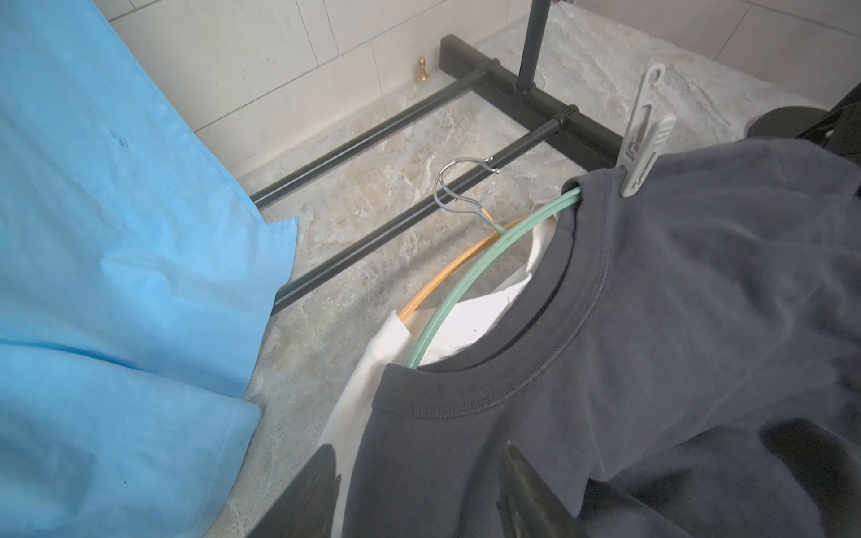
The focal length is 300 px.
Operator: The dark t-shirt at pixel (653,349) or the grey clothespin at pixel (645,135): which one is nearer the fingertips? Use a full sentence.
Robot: The hand is nearer to either the dark t-shirt at pixel (653,349) or the grey clothespin at pixel (645,135), and that one is the dark t-shirt.
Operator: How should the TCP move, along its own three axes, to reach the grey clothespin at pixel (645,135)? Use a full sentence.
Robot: The hand-frame displacement from the fingertips to the grey clothespin at pixel (645,135) is 14.8 cm to the right, 8.0 cm up and 15.4 cm forward.
